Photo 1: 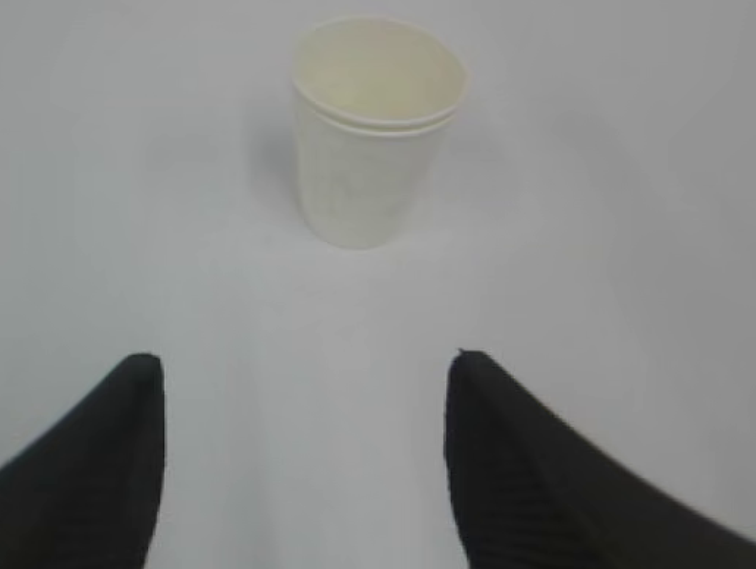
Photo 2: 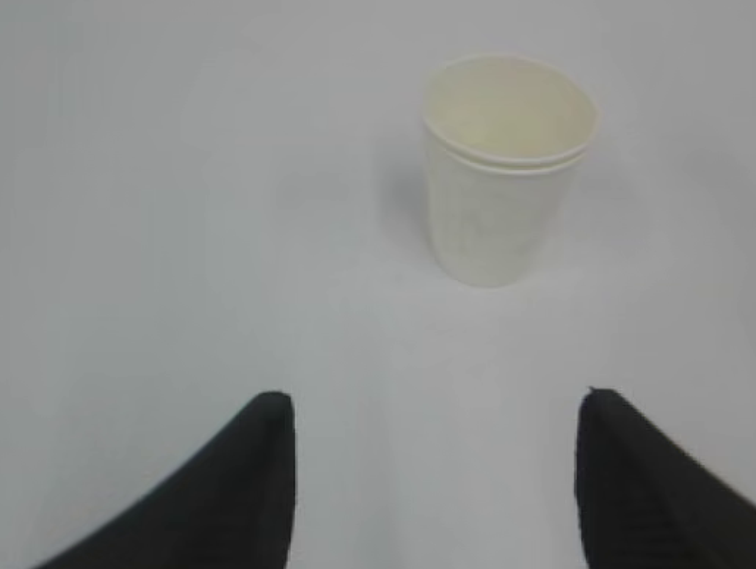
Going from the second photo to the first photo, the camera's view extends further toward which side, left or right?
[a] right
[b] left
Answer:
[a]
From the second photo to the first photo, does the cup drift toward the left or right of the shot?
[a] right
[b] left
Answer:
[b]
